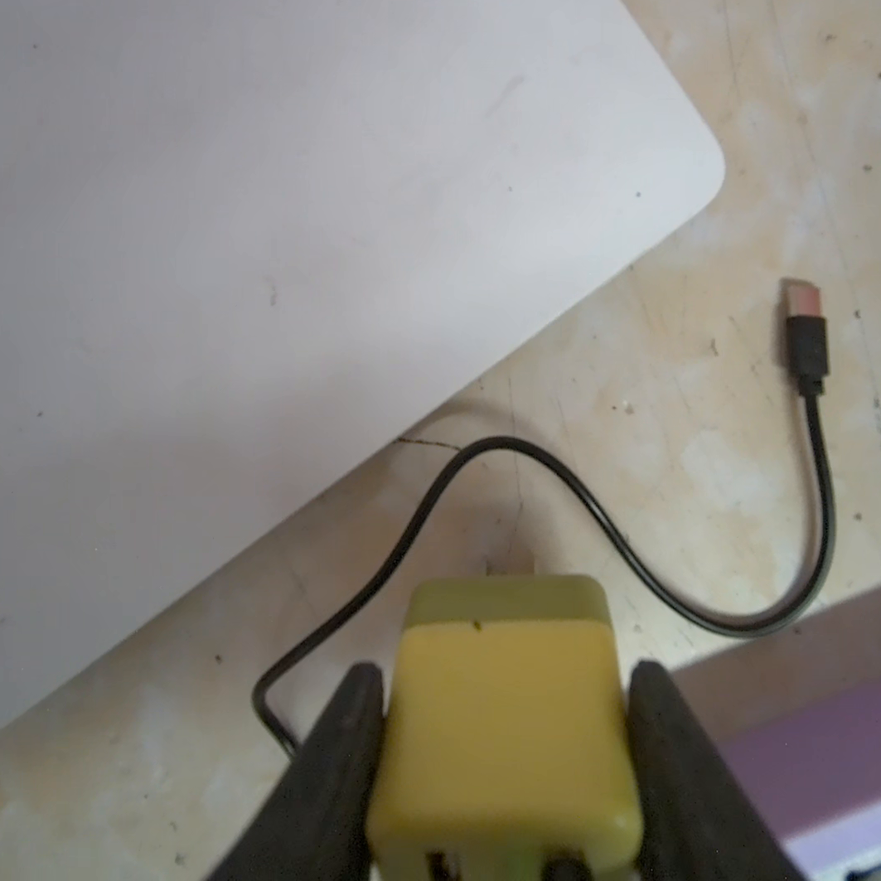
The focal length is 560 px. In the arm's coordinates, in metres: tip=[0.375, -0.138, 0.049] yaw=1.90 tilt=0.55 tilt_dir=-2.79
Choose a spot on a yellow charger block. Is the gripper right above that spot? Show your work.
Yellow charger block: pixel (502, 786)
Going straight down, the gripper lands at: (500, 694)
Offset right in the picture ≈ 0.001 m
Offset up in the picture ≈ -0.006 m
Picture right, in the arm's axes = (cos(yaw), sin(yaw)) = (cos(1.90), sin(1.90)) = (-0.323, 0.946)
Picture up, in the arm's axes = (-sin(yaw), cos(yaw)) = (-0.946, -0.323)
Move = offset right × picture right + offset up × picture up = 0.001 × (-0.323, 0.946) + (-0.006) × (-0.946, -0.323) = (0.005, 0.003) m
Goal = tip + move = (0.375, -0.138) + (0.005, 0.003) = (0.380, -0.135) m
Length of the move = √(0.005² + 0.003²) = 0.006 m
Lined up (within 0.02 m)? 0.006 < 0.02, so yes
